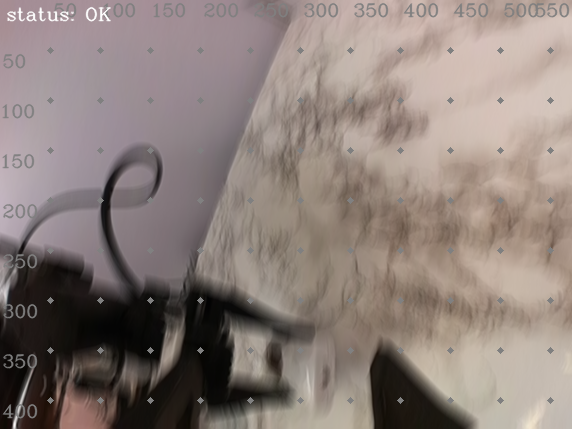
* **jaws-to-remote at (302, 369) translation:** Right by 0.5 inches, down by 3.3 inches, forward by 2.2 inches
